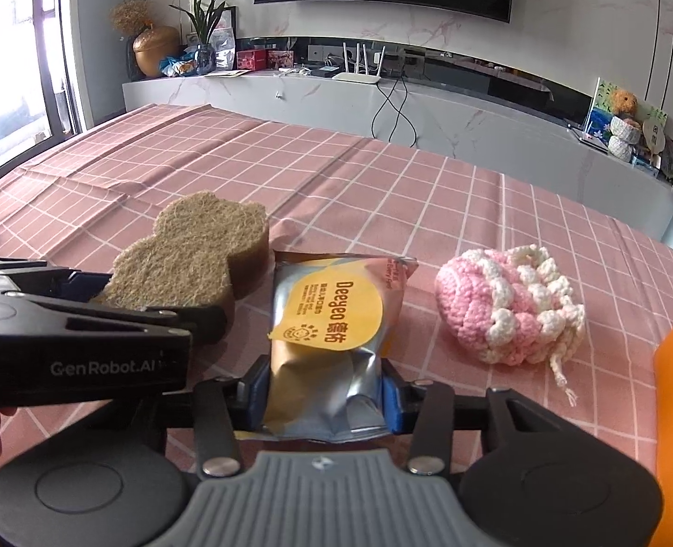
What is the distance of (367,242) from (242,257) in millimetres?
107

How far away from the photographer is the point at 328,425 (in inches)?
4.38

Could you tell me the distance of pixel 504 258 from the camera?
210 millimetres

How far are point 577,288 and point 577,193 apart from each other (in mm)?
1244

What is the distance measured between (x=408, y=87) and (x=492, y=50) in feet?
1.441

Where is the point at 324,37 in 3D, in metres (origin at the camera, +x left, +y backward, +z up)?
(0.052, -1.445, 1.173)

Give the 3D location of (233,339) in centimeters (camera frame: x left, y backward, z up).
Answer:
(5.8, -19.0, -3.7)

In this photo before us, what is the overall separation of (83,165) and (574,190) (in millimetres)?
1538

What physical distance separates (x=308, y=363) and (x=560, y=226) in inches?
12.80

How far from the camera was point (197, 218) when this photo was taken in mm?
206

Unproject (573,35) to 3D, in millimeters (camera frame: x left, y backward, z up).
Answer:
(-1000, -944, 1004)

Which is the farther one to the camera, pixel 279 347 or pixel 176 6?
pixel 176 6

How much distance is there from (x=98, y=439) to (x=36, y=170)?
23.89 inches

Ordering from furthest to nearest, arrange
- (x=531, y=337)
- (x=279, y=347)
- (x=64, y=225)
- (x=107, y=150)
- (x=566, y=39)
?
(x=566, y=39) > (x=107, y=150) > (x=64, y=225) > (x=531, y=337) > (x=279, y=347)

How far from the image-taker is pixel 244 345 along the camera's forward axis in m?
0.187

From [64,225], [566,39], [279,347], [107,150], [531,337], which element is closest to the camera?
[279,347]

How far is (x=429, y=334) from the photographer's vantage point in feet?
0.653

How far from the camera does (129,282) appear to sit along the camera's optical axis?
0.165m

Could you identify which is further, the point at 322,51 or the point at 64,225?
the point at 322,51

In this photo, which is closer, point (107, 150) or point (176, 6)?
point (107, 150)

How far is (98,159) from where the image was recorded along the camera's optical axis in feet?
1.330

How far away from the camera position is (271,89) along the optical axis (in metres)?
1.456

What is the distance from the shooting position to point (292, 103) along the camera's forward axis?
146.1 centimetres
